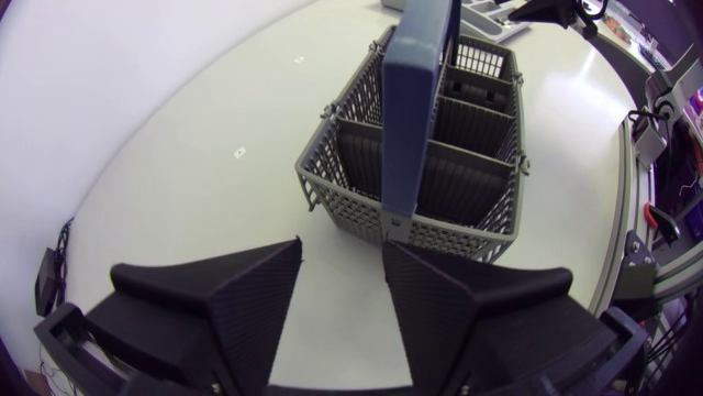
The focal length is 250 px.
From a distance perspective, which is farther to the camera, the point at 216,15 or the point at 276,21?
the point at 276,21

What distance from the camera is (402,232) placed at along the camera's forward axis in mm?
155

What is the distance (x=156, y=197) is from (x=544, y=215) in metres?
0.574

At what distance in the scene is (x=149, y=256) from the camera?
0.944ft

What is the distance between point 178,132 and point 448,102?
0.480m

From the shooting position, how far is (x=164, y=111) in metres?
0.484

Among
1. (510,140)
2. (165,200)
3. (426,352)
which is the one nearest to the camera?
(426,352)

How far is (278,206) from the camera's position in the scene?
29.3cm

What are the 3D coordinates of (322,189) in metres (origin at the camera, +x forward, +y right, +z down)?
(0.175, -0.013, 0.007)

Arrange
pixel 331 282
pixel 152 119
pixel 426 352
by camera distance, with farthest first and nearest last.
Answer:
1. pixel 152 119
2. pixel 331 282
3. pixel 426 352

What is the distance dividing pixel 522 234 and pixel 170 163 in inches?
21.45

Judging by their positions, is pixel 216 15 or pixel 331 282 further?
pixel 216 15

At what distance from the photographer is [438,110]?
213 mm

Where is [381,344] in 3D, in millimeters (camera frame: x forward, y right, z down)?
(196, 38, 156)

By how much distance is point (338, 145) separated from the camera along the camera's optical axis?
21.0 cm

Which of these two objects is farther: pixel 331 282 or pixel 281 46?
pixel 281 46

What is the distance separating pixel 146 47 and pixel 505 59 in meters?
0.703

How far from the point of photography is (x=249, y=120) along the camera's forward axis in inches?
15.17

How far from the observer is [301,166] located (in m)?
0.173

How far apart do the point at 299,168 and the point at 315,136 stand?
2.9 cm

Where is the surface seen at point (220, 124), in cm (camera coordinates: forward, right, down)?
(39.8, -21.5, -9.7)

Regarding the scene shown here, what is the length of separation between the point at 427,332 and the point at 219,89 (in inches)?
21.63

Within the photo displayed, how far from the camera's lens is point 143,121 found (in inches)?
19.39
